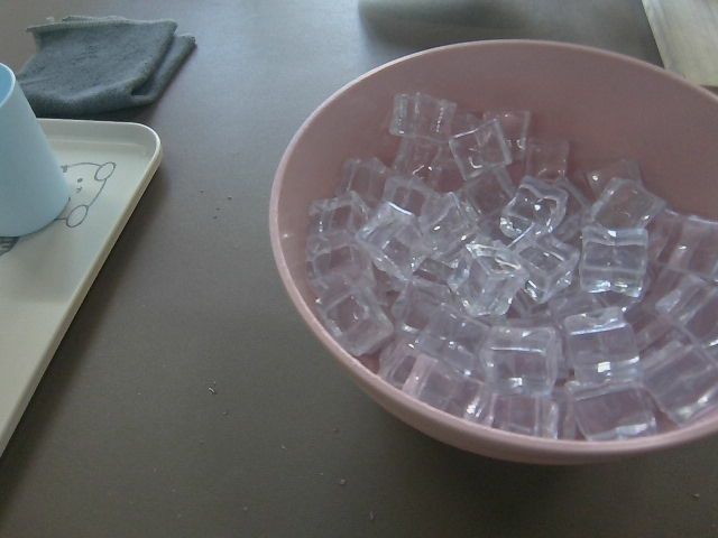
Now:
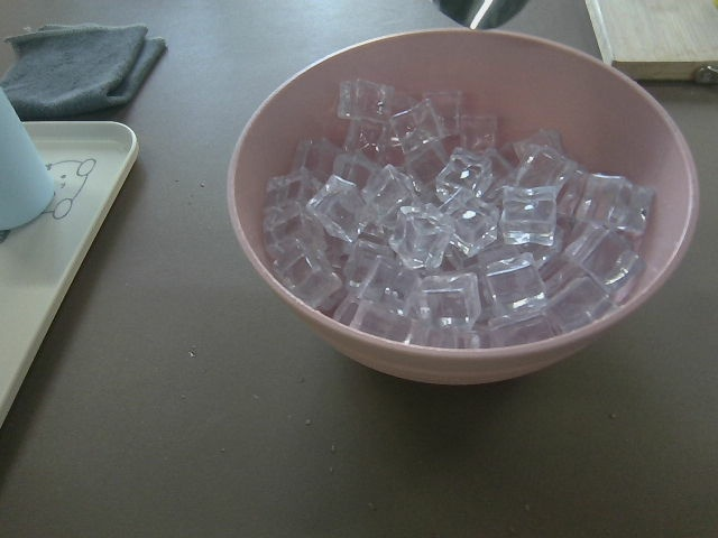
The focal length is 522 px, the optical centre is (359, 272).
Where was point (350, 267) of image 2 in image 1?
[401, 307]
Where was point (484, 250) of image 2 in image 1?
[555, 296]
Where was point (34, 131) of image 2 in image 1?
[50, 129]
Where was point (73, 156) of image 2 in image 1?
[91, 158]
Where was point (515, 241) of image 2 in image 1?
[593, 289]
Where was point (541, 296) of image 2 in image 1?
[633, 361]
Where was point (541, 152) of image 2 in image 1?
[624, 187]
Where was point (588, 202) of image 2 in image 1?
[682, 248]
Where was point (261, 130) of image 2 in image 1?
[309, 147]
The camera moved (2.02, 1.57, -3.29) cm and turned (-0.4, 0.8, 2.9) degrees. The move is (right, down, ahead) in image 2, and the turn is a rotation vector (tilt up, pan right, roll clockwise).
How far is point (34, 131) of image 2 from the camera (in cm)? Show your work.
In image 1: (50, 129)
Lens distortion: small
With the camera's turn undone = (50, 129) rotated by (0.4, -0.8, -2.9) degrees = (32, 140)
Parallax in y = 140 - 131 = 9 px, too small to triangulate
Depth ≈ 42.2 cm
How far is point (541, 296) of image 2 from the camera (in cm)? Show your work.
In image 1: (633, 361)
Lens distortion: small
With the camera's turn undone = (633, 361) rotated by (0.4, -0.8, -2.9) degrees = (627, 343)
Parallax in x = 627 - 541 = 86 px
Pixels from centre = 627 - 359 = 268 px
Depth = (focal length × move right - pixels from centre × move ahead) / parallax = (522 × 2.02 - 268 × (-3.29)) / 86 = (1054.44 - (-881.72)) / 86 = 1936.16 / 86 = 22.5 cm
